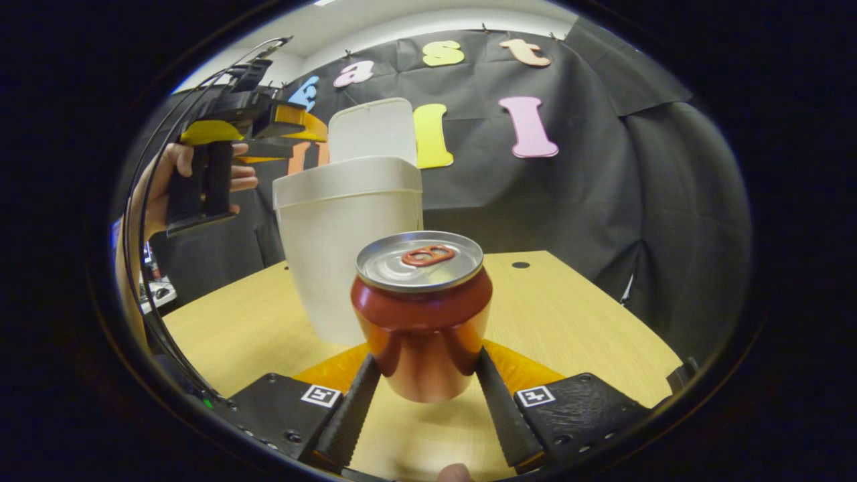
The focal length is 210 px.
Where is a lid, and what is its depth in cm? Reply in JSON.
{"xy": [418, 262], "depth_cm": 8.8}
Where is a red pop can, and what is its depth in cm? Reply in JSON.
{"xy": [420, 288], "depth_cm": 7.4}
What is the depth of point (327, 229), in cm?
23.8
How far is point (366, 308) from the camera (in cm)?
8.1
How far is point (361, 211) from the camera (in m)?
0.23
